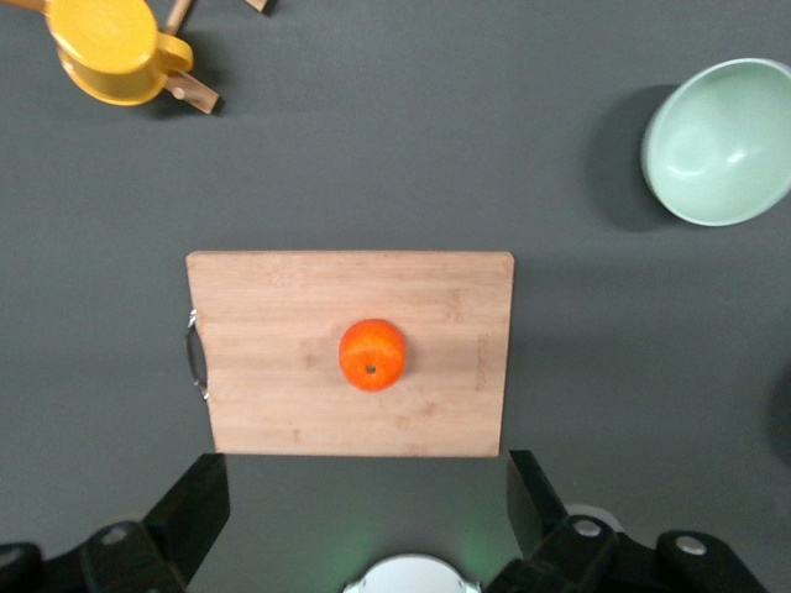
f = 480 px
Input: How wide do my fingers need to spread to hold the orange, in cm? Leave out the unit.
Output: 6.3
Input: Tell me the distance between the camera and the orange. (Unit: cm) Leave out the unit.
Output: 45.4
